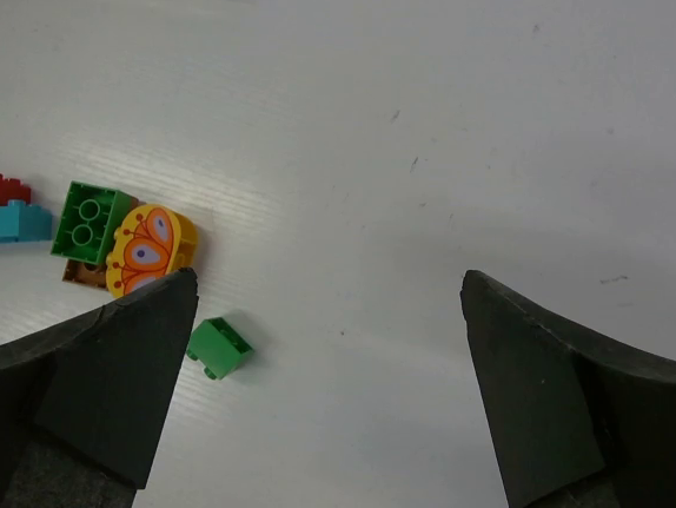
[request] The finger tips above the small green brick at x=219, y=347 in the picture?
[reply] Yes.
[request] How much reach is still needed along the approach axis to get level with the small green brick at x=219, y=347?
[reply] The along-axis distance from the fingertips to the small green brick at x=219, y=347 works out to 1.4 inches.
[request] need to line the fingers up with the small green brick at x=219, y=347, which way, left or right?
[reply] Relative to the end effector, the small green brick at x=219, y=347 falls on the left.
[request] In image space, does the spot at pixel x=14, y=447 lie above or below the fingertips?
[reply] The spot at pixel x=14, y=447 appears below the fingertips in the image.
